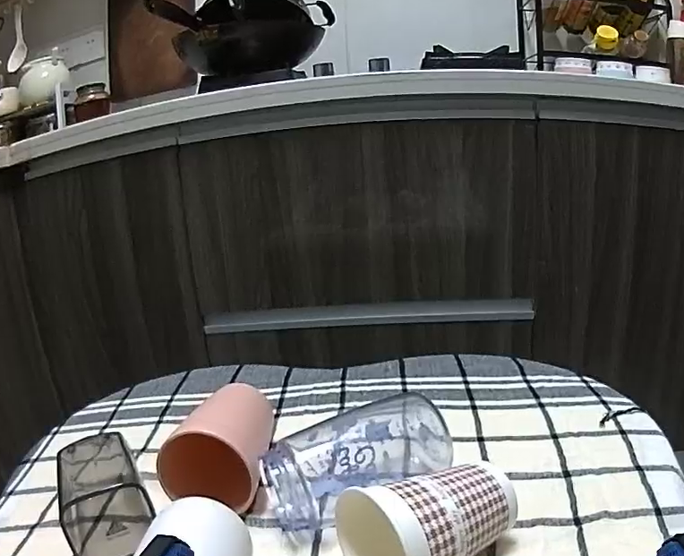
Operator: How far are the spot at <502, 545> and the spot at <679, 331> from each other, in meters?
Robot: 0.777 m.
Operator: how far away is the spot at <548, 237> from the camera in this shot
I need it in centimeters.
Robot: 87.6 cm.
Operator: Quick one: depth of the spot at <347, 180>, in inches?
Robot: 35.2 in.
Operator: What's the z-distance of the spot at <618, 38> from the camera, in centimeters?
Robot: 107.2 cm.
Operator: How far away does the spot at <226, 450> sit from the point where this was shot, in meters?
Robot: 0.361 m.
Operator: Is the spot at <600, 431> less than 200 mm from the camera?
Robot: No.
